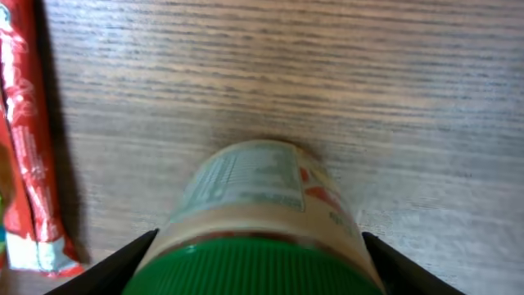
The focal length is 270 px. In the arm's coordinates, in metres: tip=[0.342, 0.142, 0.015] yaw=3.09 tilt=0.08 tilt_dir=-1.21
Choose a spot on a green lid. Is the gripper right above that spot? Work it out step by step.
Green lid: at (254, 269)
Spot straight below the gripper: (261, 201)
Error right in the picture: about 0.001 m
Error up in the picture: about 0.025 m, ignoring height (the point only appears below the landing spot because of the viewpoint)
Picture right, in the arm's axes = (cos(yaw), sin(yaw)) = (cos(3.09), sin(3.09)) = (-0.999, 0.052)
Picture up, in the arm's axes = (-sin(yaw), cos(yaw)) = (-0.052, -0.999)
Move = error right * picture right + error up * picture up = 0.001 * (-0.999, 0.052) + 0.025 * (-0.052, -0.999) = (-0.002, -0.025) m
Target = tip + move = (0.342, 0.142) + (-0.002, -0.025) = (0.340, 0.117) m
Length of the move = sqrt((-0.002)^2 + (-0.025)^2) = 0.025 m
Lined up (within 0.02 m)? 0.025 >= 0.02, so no
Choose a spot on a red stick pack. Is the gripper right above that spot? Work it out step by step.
Red stick pack: at (29, 140)
Spot straight below the gripper: (261, 201)
Error right in the picture: about -0.094 m
Error up in the picture: about 0.031 m
Picture right, in the arm's axes = (cos(yaw), sin(yaw)) = (cos(3.09), sin(3.09)) = (-0.999, 0.052)
Picture up, in the arm's axes = (-sin(yaw), cos(yaw)) = (-0.052, -0.999)
Move = error right * picture right + error up * picture up = -0.094 * (-0.999, 0.052) + 0.031 * (-0.052, -0.999) = (0.092, -0.036) m
Target = tip + move = (0.342, 0.142) + (0.092, -0.036) = (0.434, 0.106) m
Length of the move = sqrt(0.092^2 + (-0.036)^2) = 0.099 m
Lined up (within 0.02 m)? 0.099 >= 0.02, so no
